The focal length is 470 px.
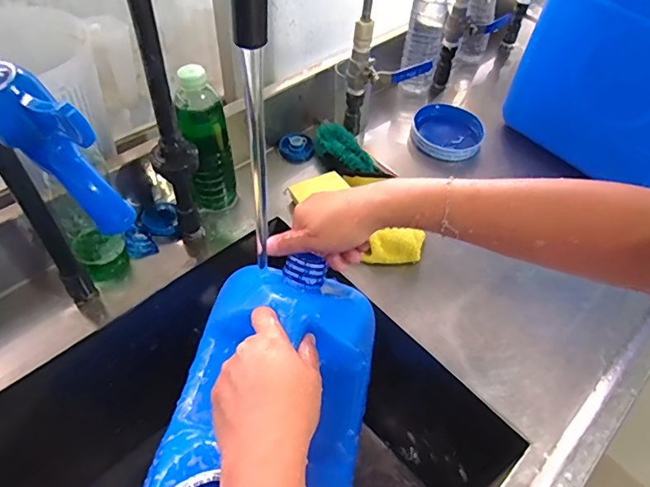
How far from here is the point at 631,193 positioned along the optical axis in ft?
1.067

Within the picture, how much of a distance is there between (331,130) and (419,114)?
0.177 metres

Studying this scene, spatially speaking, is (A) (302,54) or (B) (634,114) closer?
(B) (634,114)

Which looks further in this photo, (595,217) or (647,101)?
(647,101)

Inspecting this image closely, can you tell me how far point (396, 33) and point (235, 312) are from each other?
0.630 metres

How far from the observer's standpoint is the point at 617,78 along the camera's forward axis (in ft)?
2.098

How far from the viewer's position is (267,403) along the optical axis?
1.081 ft

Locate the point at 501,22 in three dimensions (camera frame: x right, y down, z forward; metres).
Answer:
(0.329, -0.411, 0.863)

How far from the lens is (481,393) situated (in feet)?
1.780

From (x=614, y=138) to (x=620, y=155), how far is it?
0.033 metres

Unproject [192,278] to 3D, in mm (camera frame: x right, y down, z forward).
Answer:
(-185, 48, 666)

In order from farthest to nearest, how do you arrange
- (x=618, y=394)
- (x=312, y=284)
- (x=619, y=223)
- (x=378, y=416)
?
(x=378, y=416) > (x=618, y=394) > (x=312, y=284) > (x=619, y=223)

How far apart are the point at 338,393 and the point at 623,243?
0.871 ft

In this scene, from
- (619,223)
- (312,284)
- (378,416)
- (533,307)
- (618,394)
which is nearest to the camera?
(619,223)

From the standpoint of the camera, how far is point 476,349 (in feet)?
1.894

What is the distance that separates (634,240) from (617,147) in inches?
18.50

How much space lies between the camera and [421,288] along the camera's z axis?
63.2 cm

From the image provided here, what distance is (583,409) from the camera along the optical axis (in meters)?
0.533

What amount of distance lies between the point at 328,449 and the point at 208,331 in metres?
0.156

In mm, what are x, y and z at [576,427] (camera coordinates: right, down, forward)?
(275, 201, 520)

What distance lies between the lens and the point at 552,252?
0.352 meters

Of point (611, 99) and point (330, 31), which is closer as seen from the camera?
point (611, 99)

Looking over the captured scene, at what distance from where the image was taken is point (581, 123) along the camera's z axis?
71.1cm
